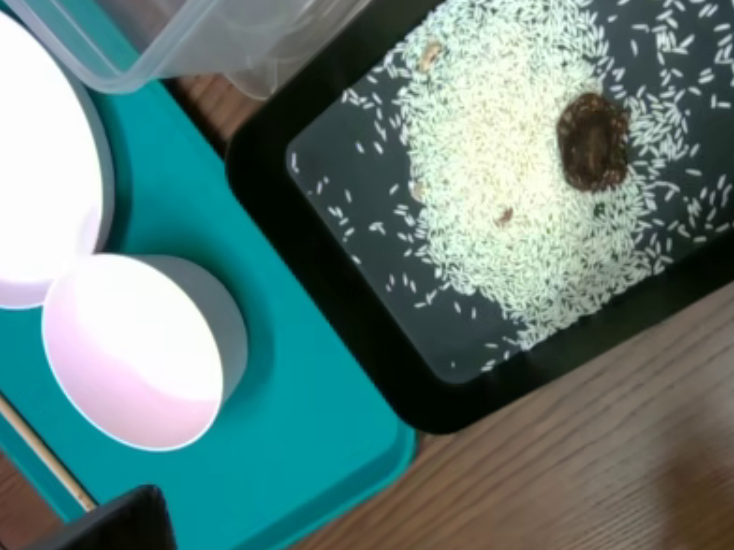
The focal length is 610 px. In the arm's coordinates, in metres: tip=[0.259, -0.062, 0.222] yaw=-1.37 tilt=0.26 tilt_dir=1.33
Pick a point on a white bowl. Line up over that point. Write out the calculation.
White bowl: at (146, 335)
Spot straight below the gripper: (567, 229)
Offset right in the picture ≈ -0.258 m
Offset up in the picture ≈ -0.082 m
Picture right, in the arm's axes = (cos(yaw), sin(yaw)) = (cos(-1.37), sin(-1.37)) = (0.199, -0.980)
Picture up, in the arm's axes = (-sin(yaw), cos(yaw)) = (0.980, 0.199)
Move = offset right * picture right + offset up * picture up = -0.258 * (0.199, -0.980) + (-0.082) * (0.980, 0.199) = (-0.132, 0.237) m
New position = tip + move = (0.259, -0.062) + (-0.132, 0.237) = (0.127, 0.175) m
Distance to move = sqrt((-0.132)^2 + 0.237^2) = 0.271 m
Lined up before the move (within 0.02 m)? 0.271 >= 0.02, so no
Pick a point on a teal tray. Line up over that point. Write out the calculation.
Teal tray: at (308, 444)
Spot straight below the gripper: (567, 229)
Offset right in the picture ≈ -0.155 m
Offset up in the picture ≈ -0.150 m
Picture right, in the arm's axes = (cos(yaw), sin(yaw)) = (cos(-1.37), sin(-1.37)) = (0.199, -0.980)
Picture up, in the arm's axes = (-sin(yaw), cos(yaw)) = (0.980, 0.199)
Move = offset right * picture right + offset up * picture up = -0.155 * (0.199, -0.980) + (-0.150) * (0.980, 0.199) = (-0.178, 0.122) m
New position = tip + move = (0.259, -0.062) + (-0.178, 0.122) = (0.081, 0.060) m
Distance to move = sqrt((-0.178)^2 + 0.122^2) = 0.216 m
Lined up before the move (within 0.02 m)? 0.216 >= 0.02, so no
